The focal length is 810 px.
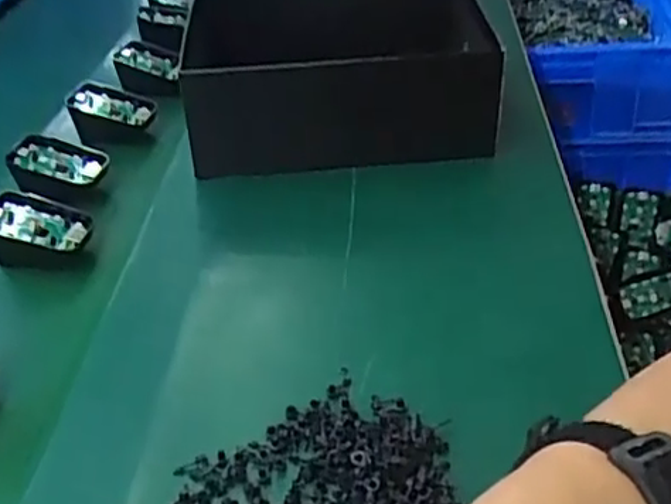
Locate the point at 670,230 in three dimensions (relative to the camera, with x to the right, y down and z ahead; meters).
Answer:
(0.314, -0.021, 0.758)

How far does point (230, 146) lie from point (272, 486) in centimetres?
34.7

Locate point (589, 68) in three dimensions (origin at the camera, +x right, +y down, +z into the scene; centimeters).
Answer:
(31.8, -23.0, 101.2)

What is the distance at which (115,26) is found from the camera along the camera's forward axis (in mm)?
833

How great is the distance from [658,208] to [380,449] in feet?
1.66

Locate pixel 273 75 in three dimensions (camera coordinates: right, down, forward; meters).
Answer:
(-0.043, -0.124, 0.565)

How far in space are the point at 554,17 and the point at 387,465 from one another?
967mm

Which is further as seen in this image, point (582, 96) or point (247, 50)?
point (582, 96)

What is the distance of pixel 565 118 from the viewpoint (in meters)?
1.07

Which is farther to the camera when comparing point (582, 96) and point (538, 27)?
point (538, 27)

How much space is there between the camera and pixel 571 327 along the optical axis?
490 millimetres

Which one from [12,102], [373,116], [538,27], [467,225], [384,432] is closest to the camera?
[384,432]

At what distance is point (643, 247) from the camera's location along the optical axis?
77.3 cm

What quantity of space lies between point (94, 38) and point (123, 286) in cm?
41.3

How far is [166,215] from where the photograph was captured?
0.57m

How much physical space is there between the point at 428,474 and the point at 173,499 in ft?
0.39

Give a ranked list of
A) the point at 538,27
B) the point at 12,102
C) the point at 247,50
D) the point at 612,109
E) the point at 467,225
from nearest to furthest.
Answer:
1. the point at 467,225
2. the point at 247,50
3. the point at 12,102
4. the point at 612,109
5. the point at 538,27

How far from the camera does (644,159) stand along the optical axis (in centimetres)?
107.5

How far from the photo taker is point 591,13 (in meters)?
1.19

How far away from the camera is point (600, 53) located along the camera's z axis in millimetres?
996

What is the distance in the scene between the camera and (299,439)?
0.40 m

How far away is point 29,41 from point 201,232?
0.38 meters

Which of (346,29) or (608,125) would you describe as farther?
(608,125)
